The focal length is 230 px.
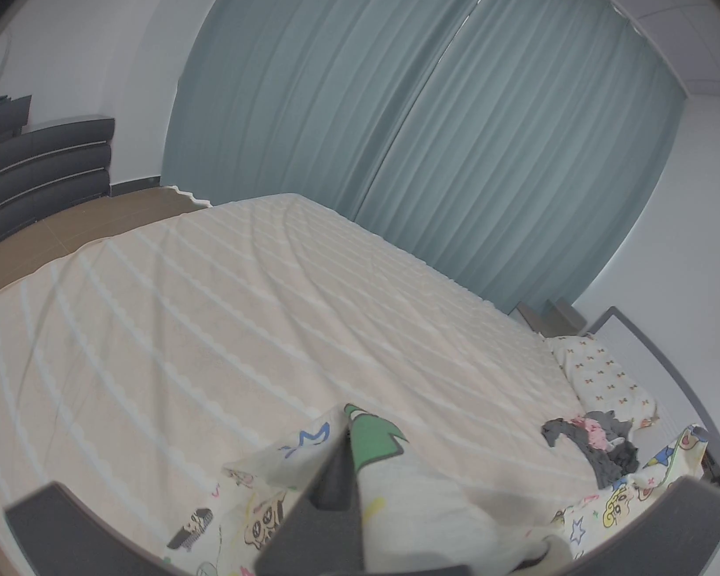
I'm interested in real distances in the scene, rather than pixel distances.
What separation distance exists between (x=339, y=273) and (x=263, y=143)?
1.197 meters

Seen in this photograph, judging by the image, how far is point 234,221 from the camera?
0.640 metres

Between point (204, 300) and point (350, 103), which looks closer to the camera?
point (204, 300)

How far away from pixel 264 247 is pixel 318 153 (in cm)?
93.5

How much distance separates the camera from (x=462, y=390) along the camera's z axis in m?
0.466

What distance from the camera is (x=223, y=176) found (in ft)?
4.583

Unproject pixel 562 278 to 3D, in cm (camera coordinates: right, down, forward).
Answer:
(145.8, -8.8, 129.5)

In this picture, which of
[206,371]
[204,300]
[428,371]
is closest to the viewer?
[206,371]

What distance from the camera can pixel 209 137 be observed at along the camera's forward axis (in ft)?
4.177

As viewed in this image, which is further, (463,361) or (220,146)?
(220,146)

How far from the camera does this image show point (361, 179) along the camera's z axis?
1.260 metres

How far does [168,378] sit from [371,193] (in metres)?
1.287

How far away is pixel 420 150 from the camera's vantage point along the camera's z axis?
3.699 ft

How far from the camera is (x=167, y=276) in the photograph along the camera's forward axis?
36.7cm

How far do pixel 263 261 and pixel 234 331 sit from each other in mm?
236

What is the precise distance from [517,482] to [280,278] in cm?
67.8

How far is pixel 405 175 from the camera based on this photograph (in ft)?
3.949

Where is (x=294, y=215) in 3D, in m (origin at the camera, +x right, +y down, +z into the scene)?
(-0.262, -0.292, 0.881)

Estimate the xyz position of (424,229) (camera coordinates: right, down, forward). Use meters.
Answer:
(0.384, -0.357, 1.323)

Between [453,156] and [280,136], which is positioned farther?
[280,136]

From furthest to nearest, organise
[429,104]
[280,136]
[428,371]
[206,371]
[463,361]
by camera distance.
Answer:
[280,136]
[429,104]
[463,361]
[428,371]
[206,371]

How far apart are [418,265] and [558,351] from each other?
0.898 m

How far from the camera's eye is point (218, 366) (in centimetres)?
29.0
